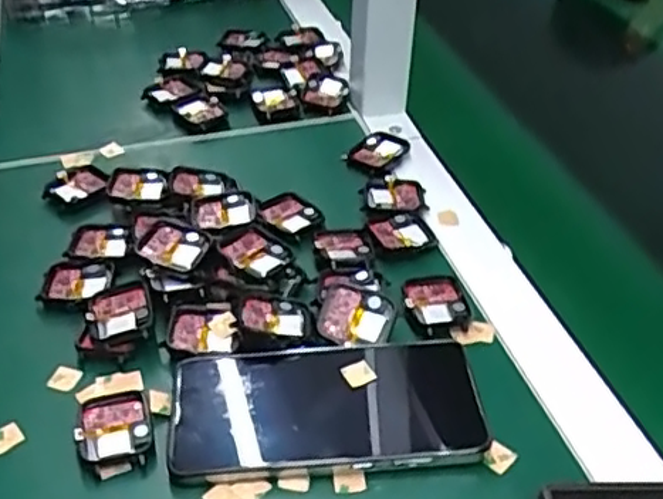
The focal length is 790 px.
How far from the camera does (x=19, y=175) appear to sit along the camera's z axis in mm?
606

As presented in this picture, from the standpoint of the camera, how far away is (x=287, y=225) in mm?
556

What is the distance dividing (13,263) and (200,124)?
0.205 meters

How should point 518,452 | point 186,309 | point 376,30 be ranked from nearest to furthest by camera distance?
point 518,452
point 186,309
point 376,30

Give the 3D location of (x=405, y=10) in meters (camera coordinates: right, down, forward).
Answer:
(0.057, -0.185, 0.616)

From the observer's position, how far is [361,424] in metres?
0.419

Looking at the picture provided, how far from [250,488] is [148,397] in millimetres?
77

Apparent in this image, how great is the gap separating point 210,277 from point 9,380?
0.422ft

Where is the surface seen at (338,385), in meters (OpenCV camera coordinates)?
(0.004, 0.075, 0.435)

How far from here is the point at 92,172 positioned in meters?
0.593

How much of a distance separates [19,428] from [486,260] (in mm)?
341

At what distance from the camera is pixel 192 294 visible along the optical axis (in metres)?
0.484

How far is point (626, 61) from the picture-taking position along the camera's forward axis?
1619mm

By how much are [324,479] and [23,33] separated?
24.77 inches

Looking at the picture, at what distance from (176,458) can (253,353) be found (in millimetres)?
79

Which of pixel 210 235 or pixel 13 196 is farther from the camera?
pixel 13 196

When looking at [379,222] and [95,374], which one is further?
[379,222]

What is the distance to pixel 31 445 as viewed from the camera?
1.365 ft

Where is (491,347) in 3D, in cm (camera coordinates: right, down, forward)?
(9.6, 5.9, 47.5)

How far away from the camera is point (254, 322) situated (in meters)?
0.454

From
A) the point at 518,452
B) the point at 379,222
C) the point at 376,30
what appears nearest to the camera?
the point at 518,452

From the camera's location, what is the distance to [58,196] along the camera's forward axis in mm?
569
